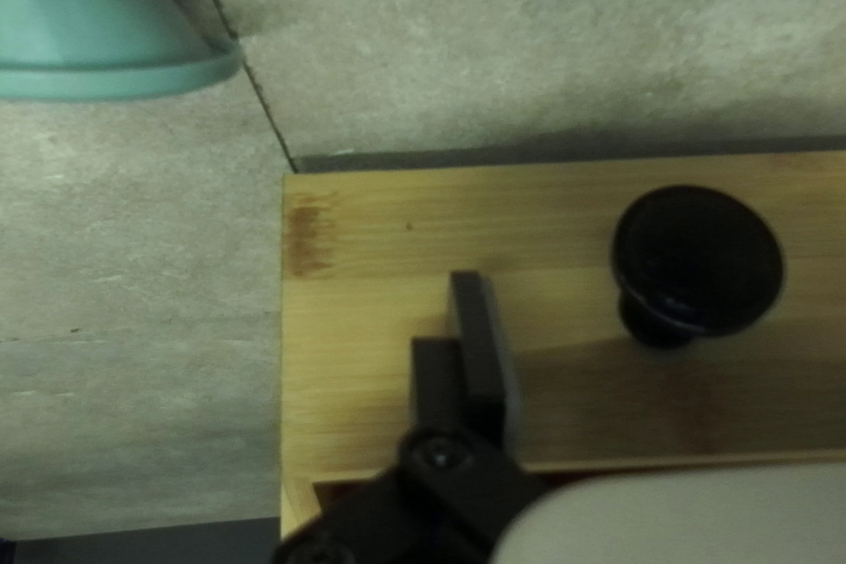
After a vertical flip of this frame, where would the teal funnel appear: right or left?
left
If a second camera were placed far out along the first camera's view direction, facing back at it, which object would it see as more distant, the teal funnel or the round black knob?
the teal funnel
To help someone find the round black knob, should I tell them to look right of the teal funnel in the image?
yes
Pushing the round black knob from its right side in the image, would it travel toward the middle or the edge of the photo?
the middle
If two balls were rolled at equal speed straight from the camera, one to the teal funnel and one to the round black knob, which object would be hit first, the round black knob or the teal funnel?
the teal funnel
